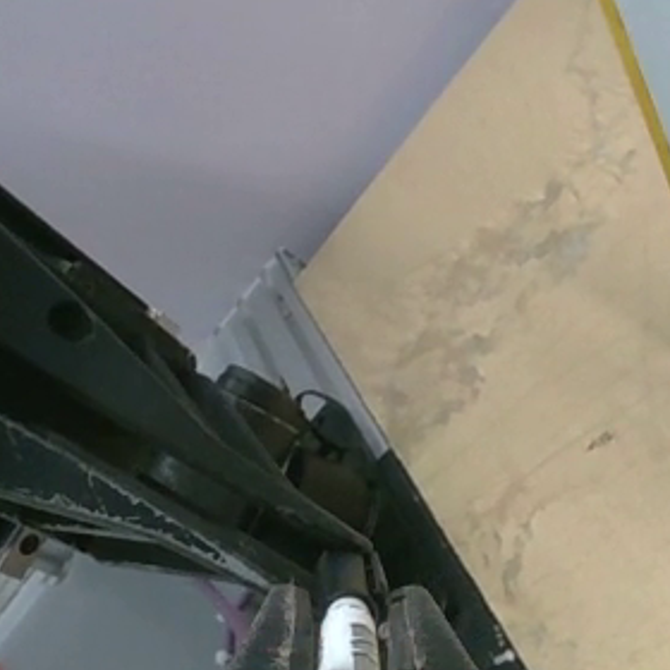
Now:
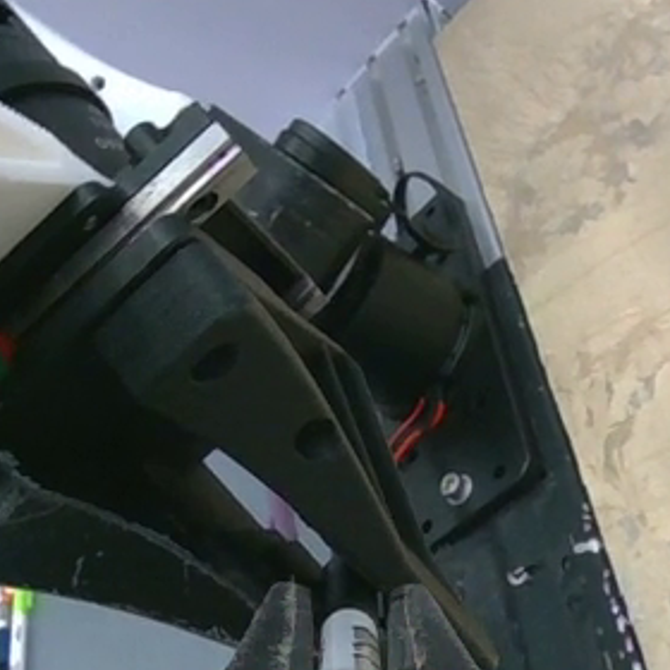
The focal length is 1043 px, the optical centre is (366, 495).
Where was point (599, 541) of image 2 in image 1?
[513, 652]
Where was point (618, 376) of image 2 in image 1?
[502, 526]
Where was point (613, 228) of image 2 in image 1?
[475, 417]
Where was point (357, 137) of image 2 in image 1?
[240, 365]
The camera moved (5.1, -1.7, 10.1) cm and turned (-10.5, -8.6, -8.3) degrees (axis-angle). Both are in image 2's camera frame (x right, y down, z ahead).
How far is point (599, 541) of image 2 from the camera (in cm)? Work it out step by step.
Match in image 1: (513, 652)
Lens distortion: small
Corrected for the turn = (513, 652) rotated by (10.5, 8.6, 8.3) degrees = (663, 493)
Shift in x = 663 - 599 = 64 px
Pixels from centre = 663 - 366 = 297 px
Depth = (focal length * move right - pixels from centre * move ahead) / shift = (1043 * 5.1 - 297 * 10.1) / 64 = (5319.3 - 2999.7) / 64 = 2319.6 / 64 = 36.2 cm
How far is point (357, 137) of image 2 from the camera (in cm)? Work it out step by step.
Match in image 1: (240, 365)
Lens distortion: small
Corrected for the turn = (240, 365) rotated by (10.5, 8.6, 8.3) degrees = (430, 159)
Shift in x = 430 - 357 = 73 px
Pixels from centre = 430 - 366 = 64 px
Depth = (focal length * move right - pixels from centre * move ahead) / shift = (1043 * 5.1 - 64 * 10.1) / 73 = (5319.3 - 646.4) / 73 = 4672.9 / 73 = 64.0 cm
